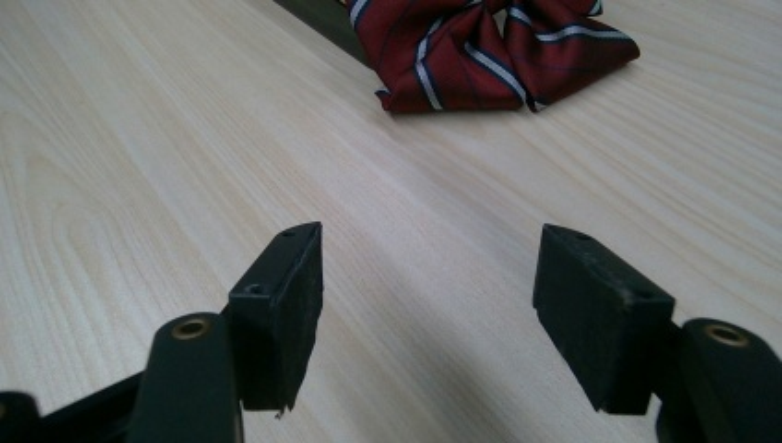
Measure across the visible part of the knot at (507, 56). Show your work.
Real size ≈ 13.7 cm
Opposite edges: (367, 56), (637, 56)
Size in pixels = 637 - 367 = 270 px
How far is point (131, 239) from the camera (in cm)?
17.3
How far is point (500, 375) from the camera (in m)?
0.14
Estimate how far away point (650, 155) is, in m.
0.18
